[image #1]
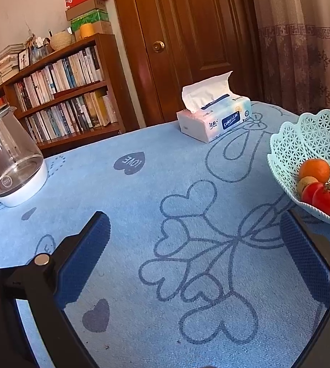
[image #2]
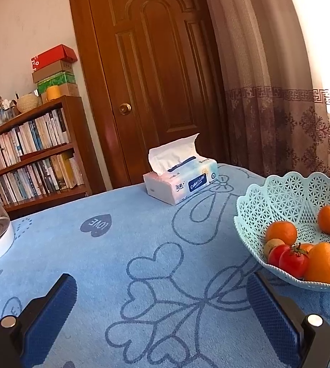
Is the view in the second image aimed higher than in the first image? Yes
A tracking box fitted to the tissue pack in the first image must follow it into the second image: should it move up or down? Down
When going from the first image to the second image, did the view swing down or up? Up
